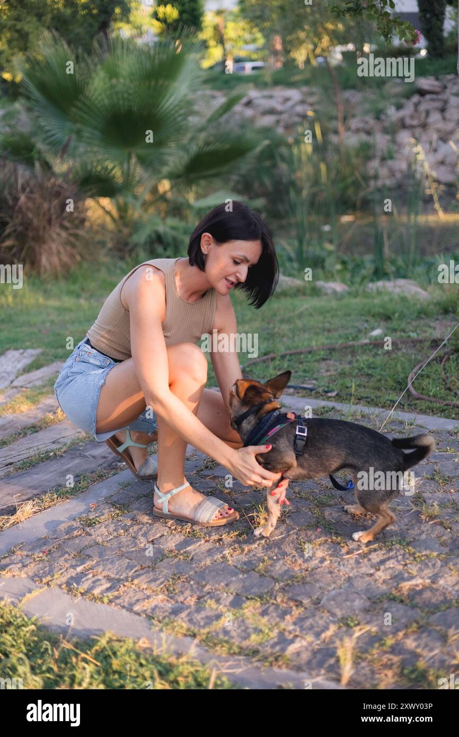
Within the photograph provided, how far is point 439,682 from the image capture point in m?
2.12

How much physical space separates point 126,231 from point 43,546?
8.08 metres

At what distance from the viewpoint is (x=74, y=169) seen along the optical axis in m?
9.64

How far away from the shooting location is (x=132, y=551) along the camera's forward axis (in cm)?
299

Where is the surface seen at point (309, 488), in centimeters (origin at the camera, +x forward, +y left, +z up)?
(352, -43, -64)

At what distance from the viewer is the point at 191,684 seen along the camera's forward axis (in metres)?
2.15

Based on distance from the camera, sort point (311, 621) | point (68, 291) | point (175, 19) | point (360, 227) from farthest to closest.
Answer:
1. point (175, 19)
2. point (360, 227)
3. point (68, 291)
4. point (311, 621)

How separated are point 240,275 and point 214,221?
27 centimetres

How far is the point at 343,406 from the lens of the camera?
14.7 feet

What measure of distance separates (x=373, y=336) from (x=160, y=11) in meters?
20.8

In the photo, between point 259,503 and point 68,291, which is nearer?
point 259,503

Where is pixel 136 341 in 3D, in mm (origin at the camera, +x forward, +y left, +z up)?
(3004, 423, 122)

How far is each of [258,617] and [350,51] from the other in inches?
786

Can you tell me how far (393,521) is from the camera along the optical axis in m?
2.94

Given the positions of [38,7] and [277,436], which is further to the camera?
[38,7]

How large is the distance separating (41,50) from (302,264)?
190 inches

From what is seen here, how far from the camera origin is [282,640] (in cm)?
236

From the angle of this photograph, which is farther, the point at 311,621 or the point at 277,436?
the point at 277,436

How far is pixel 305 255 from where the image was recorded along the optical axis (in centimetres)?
980

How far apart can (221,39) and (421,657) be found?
109 feet

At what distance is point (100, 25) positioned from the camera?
48.4ft

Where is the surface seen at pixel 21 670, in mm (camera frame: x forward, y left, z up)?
(2266, 713, -1036)

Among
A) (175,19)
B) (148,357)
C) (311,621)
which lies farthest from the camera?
(175,19)
